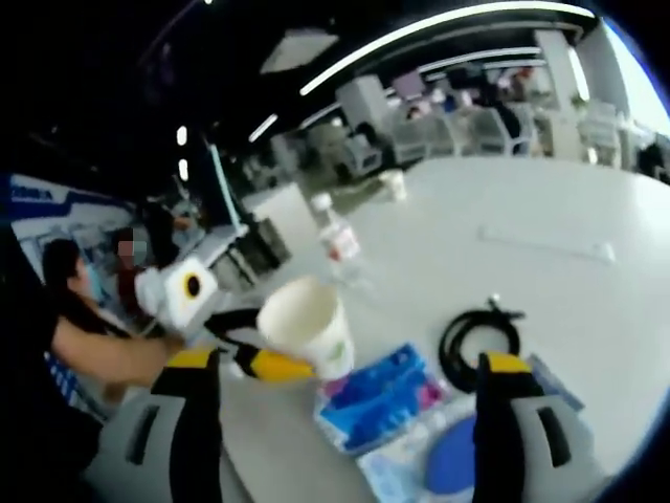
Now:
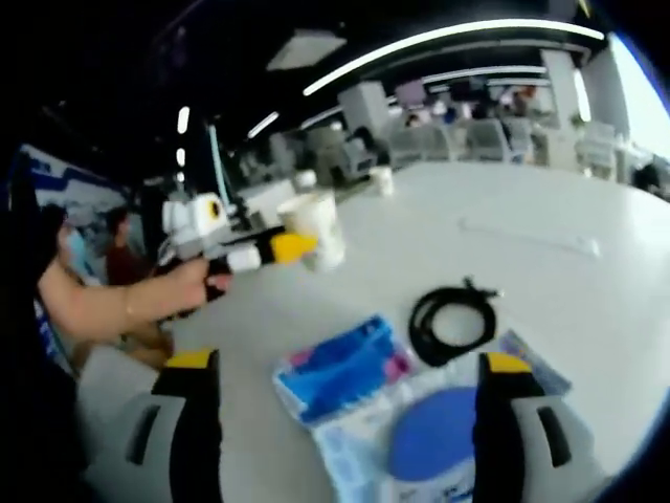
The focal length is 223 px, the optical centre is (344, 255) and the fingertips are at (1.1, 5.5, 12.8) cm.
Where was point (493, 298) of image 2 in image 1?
[516, 320]
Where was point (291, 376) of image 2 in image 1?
[332, 411]
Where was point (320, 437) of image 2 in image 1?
[364, 464]
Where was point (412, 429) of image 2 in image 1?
[446, 452]
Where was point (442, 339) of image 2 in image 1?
[470, 363]
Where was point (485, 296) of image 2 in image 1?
[509, 317]
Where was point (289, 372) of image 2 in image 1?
[328, 407]
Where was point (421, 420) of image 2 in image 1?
[454, 444]
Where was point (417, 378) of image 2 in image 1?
[450, 406]
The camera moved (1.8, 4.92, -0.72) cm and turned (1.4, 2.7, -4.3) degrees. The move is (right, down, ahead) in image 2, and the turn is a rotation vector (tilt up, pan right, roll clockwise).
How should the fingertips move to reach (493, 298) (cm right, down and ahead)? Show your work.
Same point in image 1: (516, 320)
Lens distortion: too large to triangulate
Depth by eye ~ 23.3 cm
Right of the camera ~ 18.8 cm
Down from the camera ~ 5.5 cm
Offset = (right, down, depth) - fingertips = (18.8, 5.5, 23.3) - (1.1, 5.5, 12.8) = (17.7, 0.0, 10.5) cm
Between the fingers? no
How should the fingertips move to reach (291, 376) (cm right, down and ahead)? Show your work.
Same point in image 1: (332, 411)
Lens distortion: too large to triangulate
Depth by eye ~ 19.3 cm
Right of the camera ~ -5.2 cm
Down from the camera ~ 12.0 cm
Offset = (right, down, depth) - fingertips = (-5.2, 12.0, 19.3) - (1.1, 5.5, 12.8) = (-6.3, 6.5, 6.5) cm
Between the fingers? no
